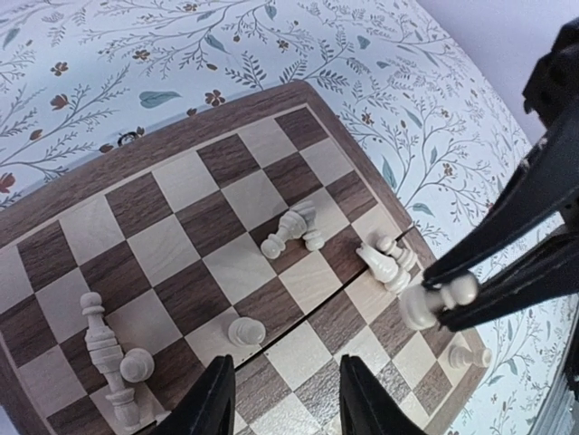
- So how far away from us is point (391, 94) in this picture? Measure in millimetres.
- 307 millimeters.
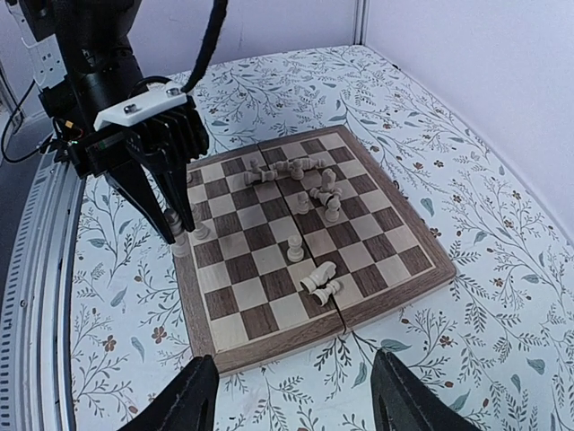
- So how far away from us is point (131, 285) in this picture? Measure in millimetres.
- 325 millimeters.
